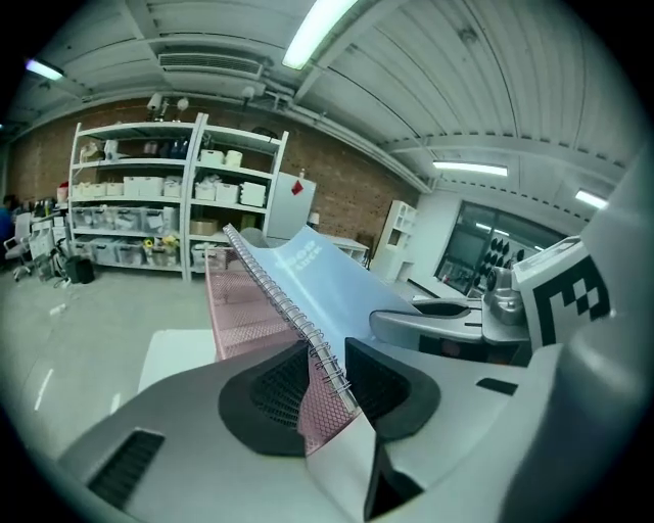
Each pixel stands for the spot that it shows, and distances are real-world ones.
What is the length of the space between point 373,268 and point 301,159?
2.874 metres

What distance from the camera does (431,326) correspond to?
9.6cm

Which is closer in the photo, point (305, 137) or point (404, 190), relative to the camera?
point (305, 137)

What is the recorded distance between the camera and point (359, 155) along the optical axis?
8.661ft

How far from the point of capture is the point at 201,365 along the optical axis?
0.282 metres

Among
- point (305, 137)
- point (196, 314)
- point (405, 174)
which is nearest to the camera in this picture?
point (196, 314)

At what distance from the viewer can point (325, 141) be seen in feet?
7.488

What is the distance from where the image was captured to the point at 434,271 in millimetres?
3497

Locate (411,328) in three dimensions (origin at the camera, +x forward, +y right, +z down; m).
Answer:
(0.107, 0.068, 0.050)

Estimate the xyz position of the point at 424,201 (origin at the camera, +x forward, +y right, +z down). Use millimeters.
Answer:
(3648, 2735, -1722)

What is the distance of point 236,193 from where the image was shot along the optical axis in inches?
63.60

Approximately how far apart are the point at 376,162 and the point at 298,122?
1.766 m

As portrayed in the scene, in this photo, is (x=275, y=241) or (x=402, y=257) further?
(x=402, y=257)

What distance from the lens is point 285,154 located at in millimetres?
2132

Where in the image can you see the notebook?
(330,278)

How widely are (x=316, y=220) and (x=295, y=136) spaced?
57.42 inches

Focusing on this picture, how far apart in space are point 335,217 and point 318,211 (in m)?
0.391

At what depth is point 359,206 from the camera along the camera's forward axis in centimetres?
311.0
